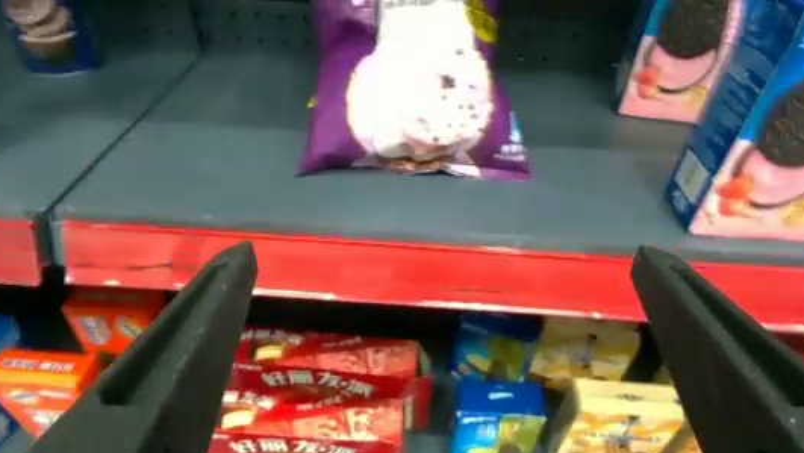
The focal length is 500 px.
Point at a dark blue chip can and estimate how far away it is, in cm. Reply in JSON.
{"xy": [56, 44], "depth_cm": 45.4}
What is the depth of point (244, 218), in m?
0.312
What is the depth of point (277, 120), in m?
0.410
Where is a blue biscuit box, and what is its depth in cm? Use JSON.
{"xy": [500, 409], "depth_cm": 55.5}
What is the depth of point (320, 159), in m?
0.342
